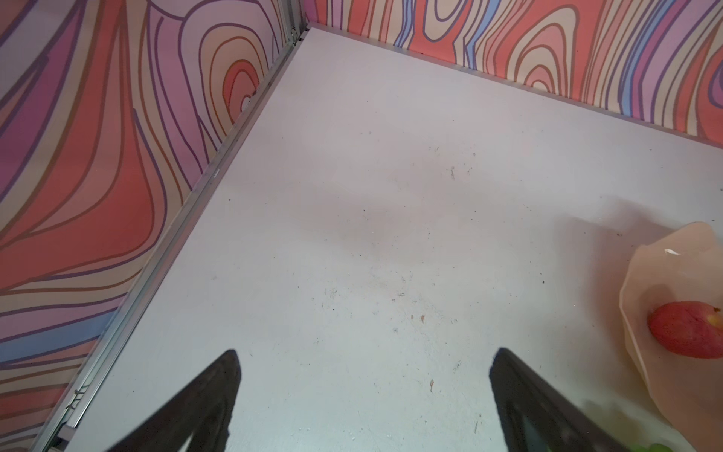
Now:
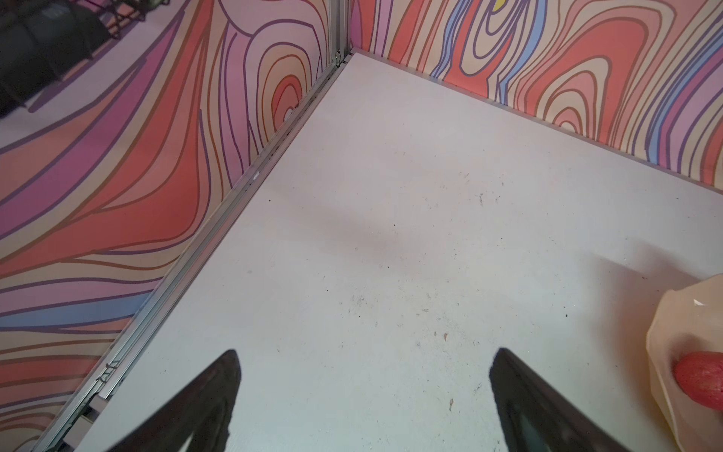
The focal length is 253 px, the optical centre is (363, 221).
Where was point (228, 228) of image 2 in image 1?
[188, 234]
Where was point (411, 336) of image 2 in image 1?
[388, 322]
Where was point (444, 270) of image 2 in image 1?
[418, 251]
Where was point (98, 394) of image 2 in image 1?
[66, 424]
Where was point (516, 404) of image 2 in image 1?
on the gripper
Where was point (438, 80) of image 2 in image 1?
[403, 50]
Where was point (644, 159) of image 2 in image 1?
[618, 113]
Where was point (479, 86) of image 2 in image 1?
[445, 51]
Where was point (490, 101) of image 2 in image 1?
[459, 66]
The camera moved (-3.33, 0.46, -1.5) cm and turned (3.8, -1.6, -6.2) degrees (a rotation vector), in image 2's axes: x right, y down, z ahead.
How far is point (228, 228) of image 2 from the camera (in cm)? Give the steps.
Match in image 1: (188, 234)
Lens distortion: small
Corrected for the turn = (188, 234) rotated by (-3.8, 1.6, 6.2) degrees = (196, 232)
Shift in x = 196 - 228 = -32 px
Pixels from centre = 196 - 363 = -167 px
Depth = (focal length × move right - pixels from centre × move ahead) / shift = (253 × (-3.33) - (-167) × (-1.5)) / (-32) = (-842.49 - 250.5) / (-32) = -1092.99 / (-32) = 34.2 cm
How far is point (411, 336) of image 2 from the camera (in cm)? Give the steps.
Match in image 1: (388, 322)
Lens distortion: small, but non-square pixels can throw off triangulation
Estimated depth ≈ 30.3 cm
